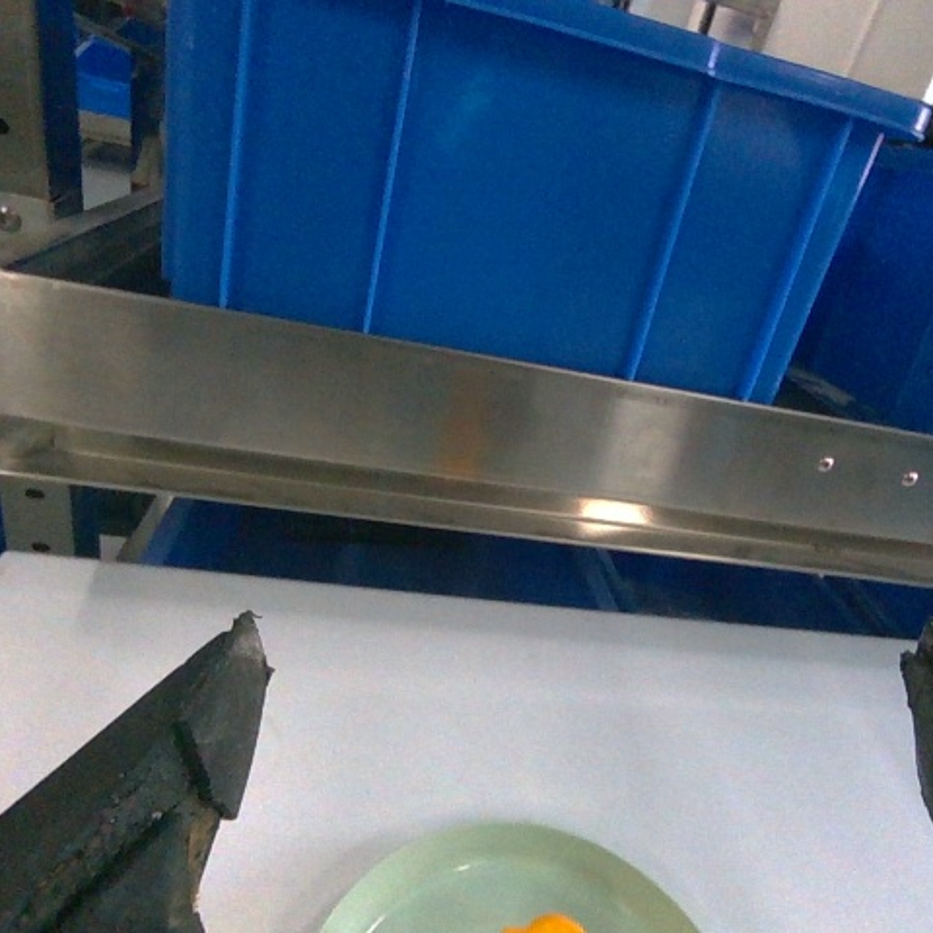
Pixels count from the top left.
In the tool frame, the up-or-down offset from the tool line to the green plate at pixel (459,885) is 25.4 centimetres down.
The side offset from the fingertips to the green plate at pixel (459,885) works out to 3.1 centimetres left.
Along where the gripper points, the separation between its tips and the green plate at pixel (459,885) is 12.8 centimetres.
